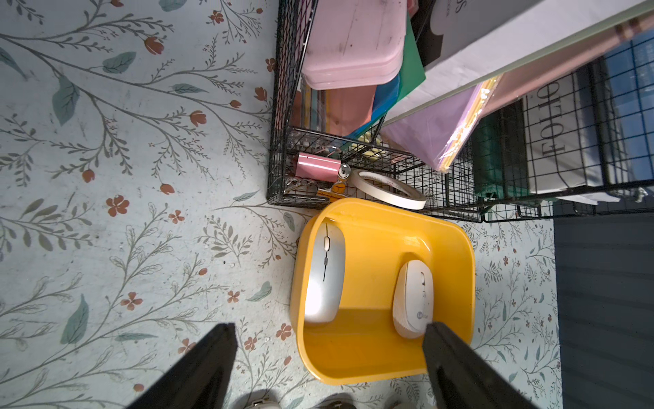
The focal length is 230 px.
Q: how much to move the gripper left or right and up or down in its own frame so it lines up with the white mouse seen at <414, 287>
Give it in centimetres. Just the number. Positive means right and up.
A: +11.9, -14.6
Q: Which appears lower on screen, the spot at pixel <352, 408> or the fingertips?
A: The spot at pixel <352, 408>
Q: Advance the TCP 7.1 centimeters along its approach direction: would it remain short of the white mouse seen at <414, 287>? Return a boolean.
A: True
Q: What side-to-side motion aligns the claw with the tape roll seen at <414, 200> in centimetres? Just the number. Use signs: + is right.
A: +9.3
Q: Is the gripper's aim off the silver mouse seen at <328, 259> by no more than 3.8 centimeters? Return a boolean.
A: False
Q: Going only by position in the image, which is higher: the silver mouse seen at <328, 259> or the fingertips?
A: The silver mouse seen at <328, 259>
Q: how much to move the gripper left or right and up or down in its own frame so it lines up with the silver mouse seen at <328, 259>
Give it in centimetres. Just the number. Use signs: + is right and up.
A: +0.2, -7.7
